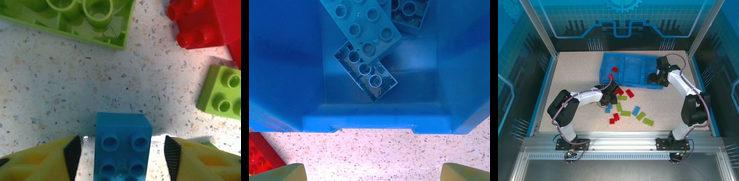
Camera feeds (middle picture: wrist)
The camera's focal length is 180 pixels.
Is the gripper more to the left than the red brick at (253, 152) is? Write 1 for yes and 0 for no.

0

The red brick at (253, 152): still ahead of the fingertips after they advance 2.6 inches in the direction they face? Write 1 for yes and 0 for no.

1

